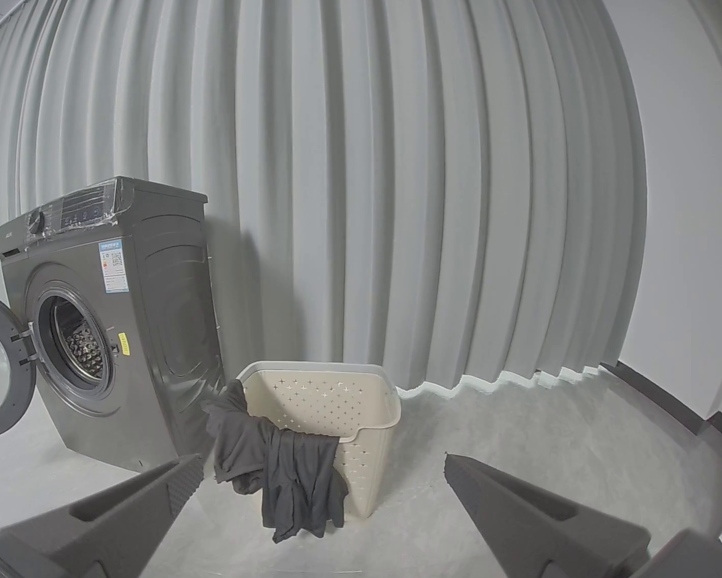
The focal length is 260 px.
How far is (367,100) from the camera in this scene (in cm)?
88.3

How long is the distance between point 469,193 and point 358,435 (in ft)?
3.17

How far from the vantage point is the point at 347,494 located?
1.634 feet

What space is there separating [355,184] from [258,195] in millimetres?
360

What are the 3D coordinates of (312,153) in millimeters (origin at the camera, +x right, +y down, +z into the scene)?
(-165, -505, 924)

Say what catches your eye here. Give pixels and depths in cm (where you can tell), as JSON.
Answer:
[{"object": "cream laundry basket", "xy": [358, 423]}, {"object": "grey front-loading washing machine", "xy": [124, 320], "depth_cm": 42.8}, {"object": "dark grey garment", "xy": [282, 468], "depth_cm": 41.5}]

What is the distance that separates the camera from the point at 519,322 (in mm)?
1200

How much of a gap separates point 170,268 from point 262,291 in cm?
41.9

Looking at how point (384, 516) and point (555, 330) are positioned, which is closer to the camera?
point (384, 516)

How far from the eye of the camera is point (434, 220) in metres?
1.02

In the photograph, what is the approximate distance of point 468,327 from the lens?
3.685 ft

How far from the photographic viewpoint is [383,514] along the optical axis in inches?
21.85

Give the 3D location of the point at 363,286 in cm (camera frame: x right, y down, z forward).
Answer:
(1.2, -1.1, 104.0)

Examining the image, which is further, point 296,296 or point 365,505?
point 296,296

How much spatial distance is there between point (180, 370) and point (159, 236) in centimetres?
35.6

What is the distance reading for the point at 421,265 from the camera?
1041mm

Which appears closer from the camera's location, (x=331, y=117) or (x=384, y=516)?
(x=384, y=516)

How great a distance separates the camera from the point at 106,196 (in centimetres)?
37.2
